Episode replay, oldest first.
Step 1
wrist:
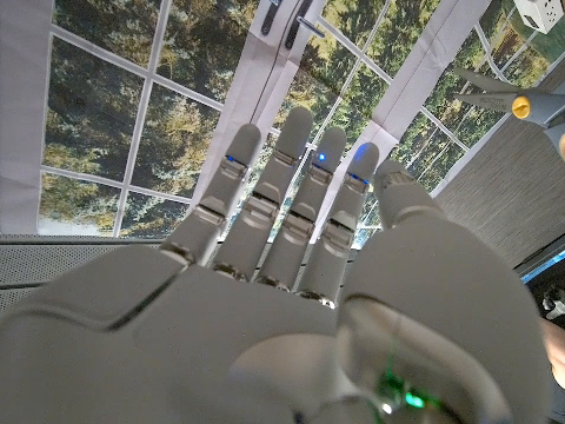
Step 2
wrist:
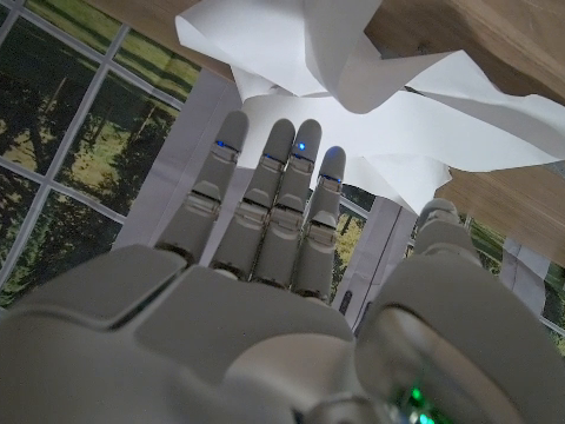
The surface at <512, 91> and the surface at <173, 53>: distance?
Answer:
Roughly 475 mm in a straight line.
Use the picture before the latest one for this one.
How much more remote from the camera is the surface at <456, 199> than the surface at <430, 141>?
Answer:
Something like 818 mm.
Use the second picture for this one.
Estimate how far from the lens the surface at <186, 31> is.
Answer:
Depth: 221 mm.
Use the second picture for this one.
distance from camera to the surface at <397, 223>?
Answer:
511 mm from the camera.
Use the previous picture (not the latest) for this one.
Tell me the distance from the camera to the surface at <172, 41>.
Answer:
427 mm or so.
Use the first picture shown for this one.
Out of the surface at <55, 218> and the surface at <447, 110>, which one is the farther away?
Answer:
The surface at <447, 110> is more distant.
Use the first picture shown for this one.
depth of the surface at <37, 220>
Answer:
The camera is 517 mm from the surface at <37, 220>.
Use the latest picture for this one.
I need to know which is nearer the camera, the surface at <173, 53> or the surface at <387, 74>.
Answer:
Closer: the surface at <387, 74>
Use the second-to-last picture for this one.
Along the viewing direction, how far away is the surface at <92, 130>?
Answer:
It's about 464 mm away.
